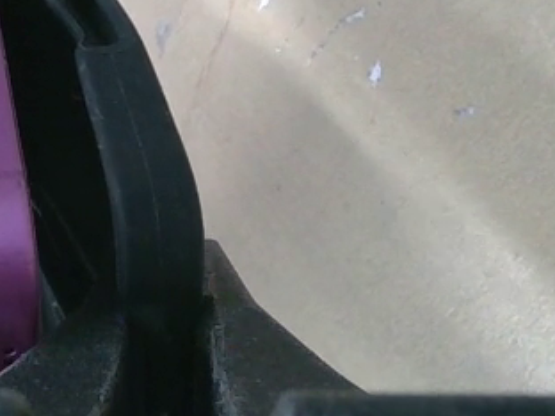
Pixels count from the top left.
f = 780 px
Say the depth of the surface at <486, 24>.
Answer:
Looks like 7.7 inches.
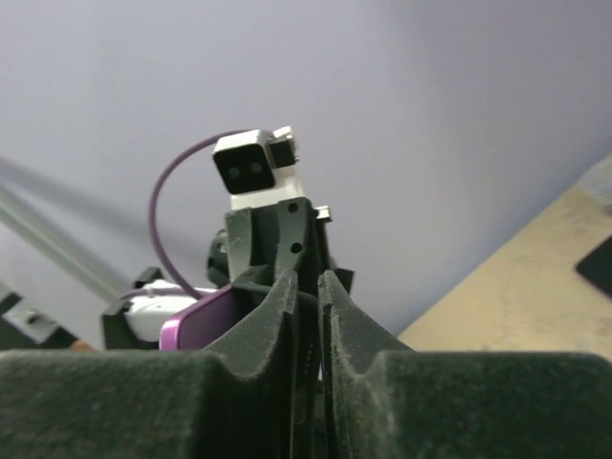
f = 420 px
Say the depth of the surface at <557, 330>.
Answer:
Looks like 19.2 inches.
